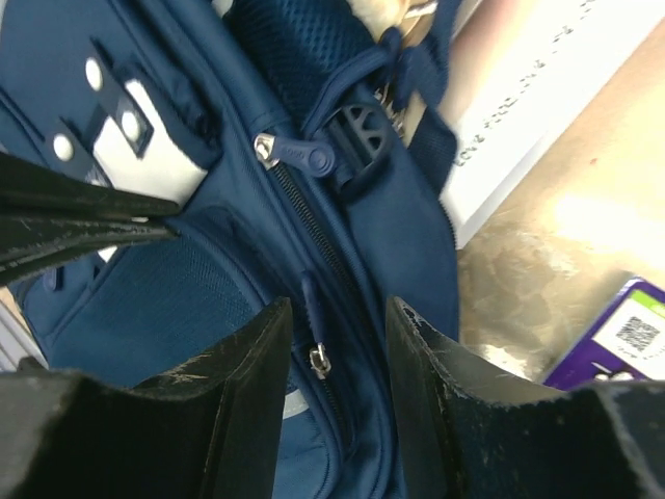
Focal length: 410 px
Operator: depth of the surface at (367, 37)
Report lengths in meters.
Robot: 0.164 meters.
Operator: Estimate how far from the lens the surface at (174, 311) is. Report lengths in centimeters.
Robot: 20.2 centimeters.
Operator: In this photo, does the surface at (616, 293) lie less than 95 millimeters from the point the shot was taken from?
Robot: No.
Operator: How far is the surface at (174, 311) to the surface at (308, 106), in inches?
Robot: 4.6 inches.
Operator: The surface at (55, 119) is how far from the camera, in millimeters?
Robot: 232 millimeters.
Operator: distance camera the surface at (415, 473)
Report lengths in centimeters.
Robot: 8.9 centimeters.
